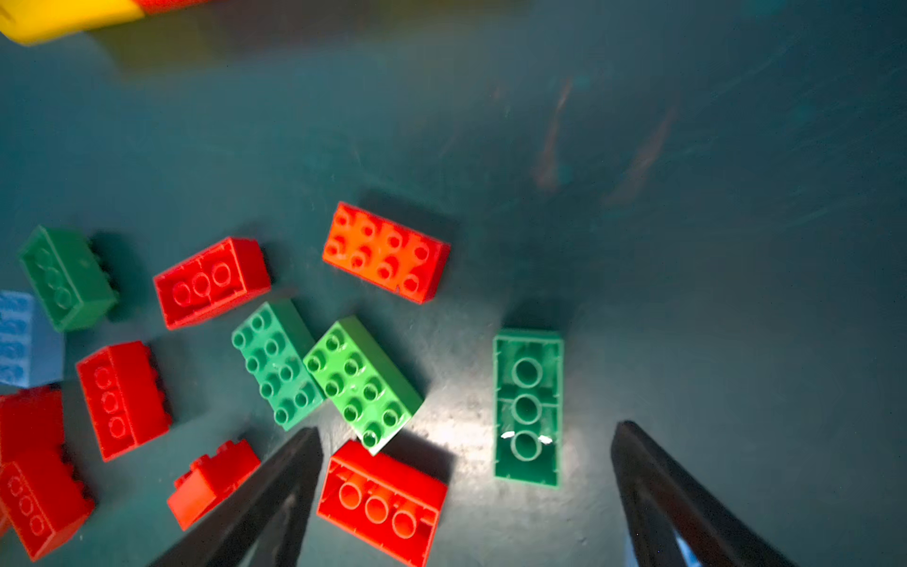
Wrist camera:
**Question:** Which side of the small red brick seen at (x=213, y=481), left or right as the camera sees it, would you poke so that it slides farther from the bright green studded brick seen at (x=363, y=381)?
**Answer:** right

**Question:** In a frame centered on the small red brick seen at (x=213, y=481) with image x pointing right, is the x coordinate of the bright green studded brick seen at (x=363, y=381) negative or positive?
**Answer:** positive

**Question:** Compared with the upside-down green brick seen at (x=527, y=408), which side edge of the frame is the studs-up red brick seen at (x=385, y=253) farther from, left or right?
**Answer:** right

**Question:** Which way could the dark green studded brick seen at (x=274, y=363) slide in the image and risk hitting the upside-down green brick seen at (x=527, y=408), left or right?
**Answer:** right

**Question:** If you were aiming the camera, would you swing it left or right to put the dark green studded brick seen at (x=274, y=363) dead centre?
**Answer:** left

